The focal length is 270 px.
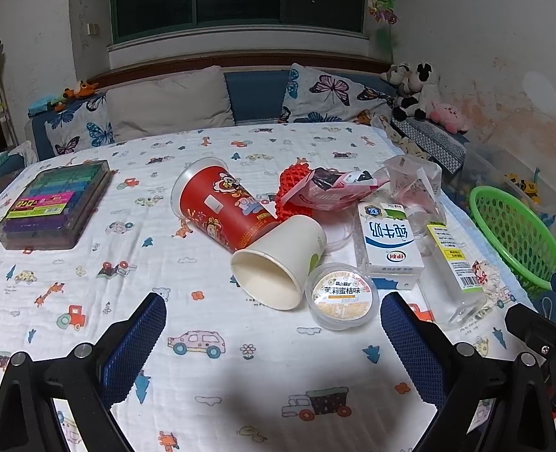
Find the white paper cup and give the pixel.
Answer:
[280, 268]

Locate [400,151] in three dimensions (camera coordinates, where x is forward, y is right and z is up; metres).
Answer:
(0.553, 0.284, 0.170)

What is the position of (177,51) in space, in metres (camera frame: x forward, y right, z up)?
(1.534, -0.728, 1.268)

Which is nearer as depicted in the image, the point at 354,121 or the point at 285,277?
the point at 285,277

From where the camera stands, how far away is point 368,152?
0.537 metres

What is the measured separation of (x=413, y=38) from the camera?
3.972ft

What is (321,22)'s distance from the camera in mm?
1662

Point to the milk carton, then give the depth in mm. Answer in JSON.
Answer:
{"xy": [390, 240], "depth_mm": 272}

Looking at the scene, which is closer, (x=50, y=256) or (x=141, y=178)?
(x=50, y=256)

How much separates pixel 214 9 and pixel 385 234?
2.142 meters

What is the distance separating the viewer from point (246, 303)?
0.843 ft

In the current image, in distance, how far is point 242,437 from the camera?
15.6cm

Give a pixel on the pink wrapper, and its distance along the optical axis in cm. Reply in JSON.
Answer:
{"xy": [332, 190], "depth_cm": 26.9}

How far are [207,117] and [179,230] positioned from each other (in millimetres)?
944

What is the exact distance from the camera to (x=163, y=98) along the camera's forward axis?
1.018 m

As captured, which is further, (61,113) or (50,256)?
(61,113)

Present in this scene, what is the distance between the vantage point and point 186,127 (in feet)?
3.569

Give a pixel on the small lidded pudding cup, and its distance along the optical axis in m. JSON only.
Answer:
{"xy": [343, 298], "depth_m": 0.238}

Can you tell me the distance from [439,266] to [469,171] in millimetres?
862

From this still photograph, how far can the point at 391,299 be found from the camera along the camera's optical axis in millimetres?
102

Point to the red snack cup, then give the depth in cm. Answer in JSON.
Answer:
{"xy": [224, 209], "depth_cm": 27.3}

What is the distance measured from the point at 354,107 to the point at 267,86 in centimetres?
44.8
